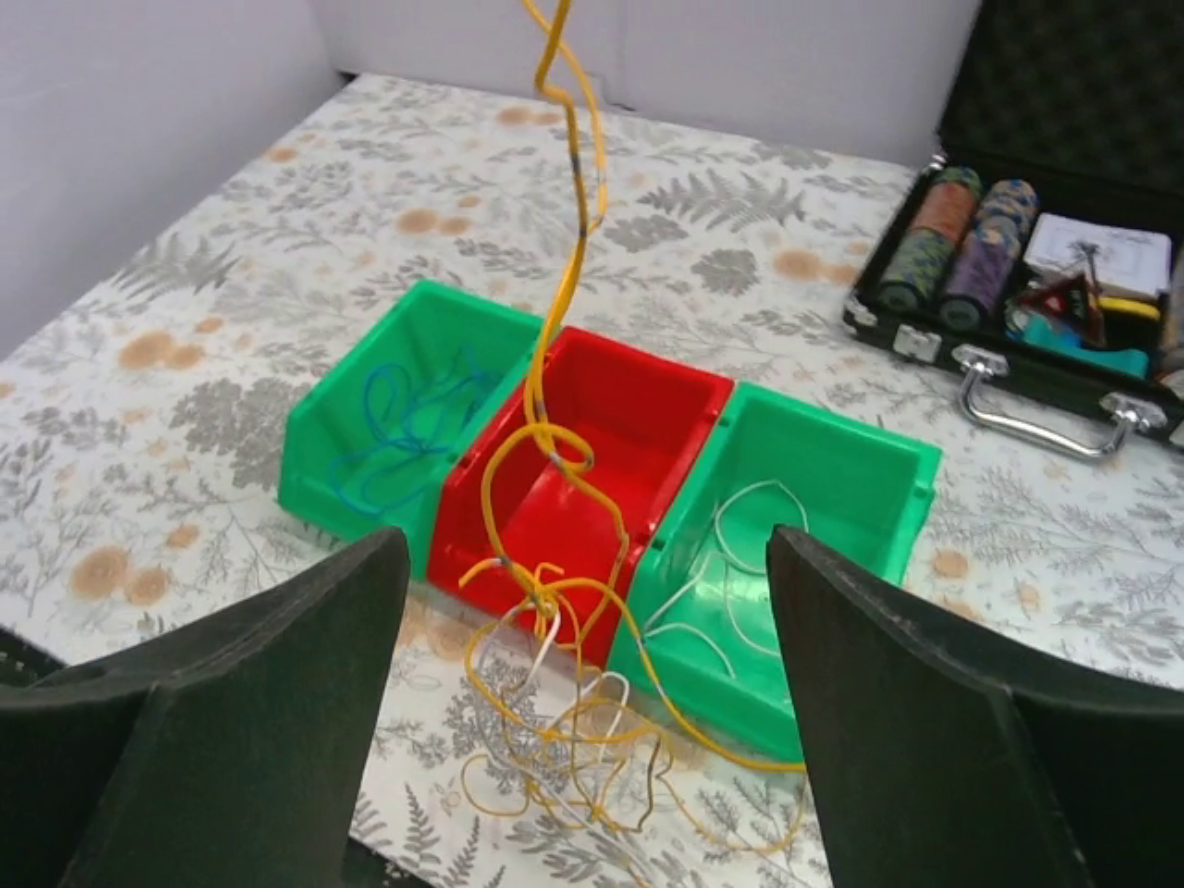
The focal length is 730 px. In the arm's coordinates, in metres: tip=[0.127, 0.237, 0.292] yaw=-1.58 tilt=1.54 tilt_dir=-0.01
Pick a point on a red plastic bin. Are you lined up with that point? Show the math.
Red plastic bin: pixel (642, 407)
Where the gripper would land if lowered straight down: (641, 829)
Gap right in the picture ≈ 0.012 m
Gap up in the picture ≈ 0.239 m
Picture right, in the arm's axes = (cos(yaw), sin(yaw)) = (cos(-1.58), sin(-1.58)) = (-0.009, -1.000)
Picture up, in the arm's axes = (-sin(yaw), cos(yaw)) = (1.000, -0.009)
Move = gap right × picture right + gap up × picture up = 0.012 × (-0.009, -1.000) + 0.239 × (1.000, -0.009) = (0.239, -0.014) m
Goal = tip + move = (0.127, 0.237) + (0.239, -0.014) = (0.366, 0.223) m
Distance to move = √(0.239² + (-0.014)²) = 0.239 m
Lined up (within 0.02 m)? 0.239 ≥ 0.02, so no
